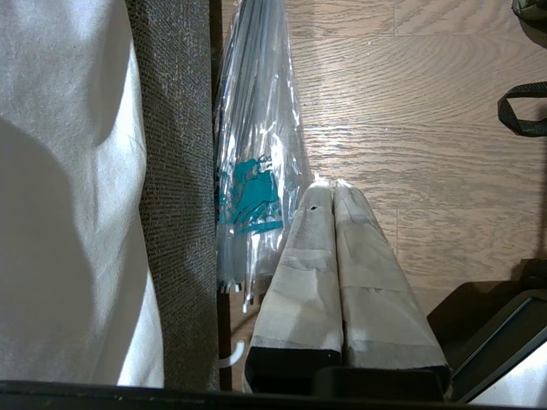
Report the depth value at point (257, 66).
~20.3 inches

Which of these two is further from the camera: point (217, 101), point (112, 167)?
point (217, 101)

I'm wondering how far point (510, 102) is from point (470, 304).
~12.0 inches

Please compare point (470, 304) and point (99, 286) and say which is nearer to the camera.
point (99, 286)

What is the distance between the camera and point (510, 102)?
~20.6 inches

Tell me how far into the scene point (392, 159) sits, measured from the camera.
~21.5 inches

